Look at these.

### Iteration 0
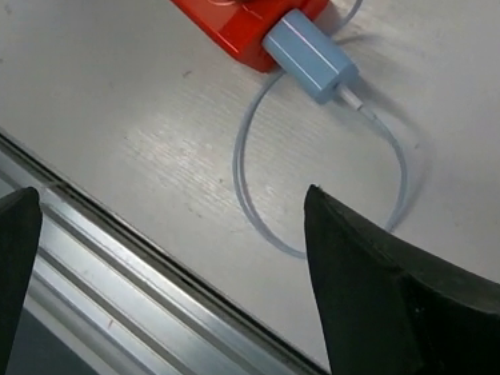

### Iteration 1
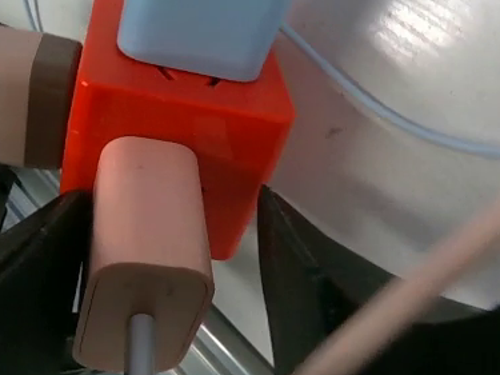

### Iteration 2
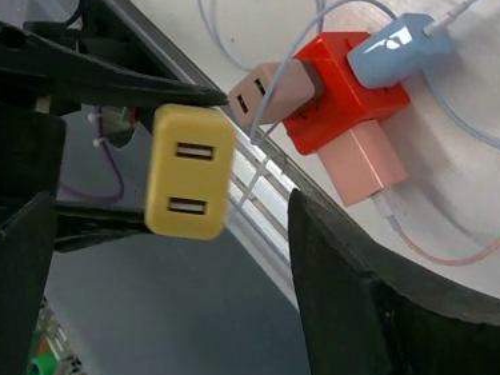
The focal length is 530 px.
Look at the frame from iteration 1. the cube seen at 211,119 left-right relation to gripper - right
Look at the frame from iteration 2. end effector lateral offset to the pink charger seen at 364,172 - 11.3 cm to the right
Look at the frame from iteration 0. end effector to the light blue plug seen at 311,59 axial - 11.7 cm
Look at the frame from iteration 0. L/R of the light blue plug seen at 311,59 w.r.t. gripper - right
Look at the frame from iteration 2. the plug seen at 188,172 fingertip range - 2.6 cm
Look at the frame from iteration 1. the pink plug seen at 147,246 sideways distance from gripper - 0.3 cm to the left
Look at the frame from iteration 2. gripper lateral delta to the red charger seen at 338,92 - 9.5 cm to the right
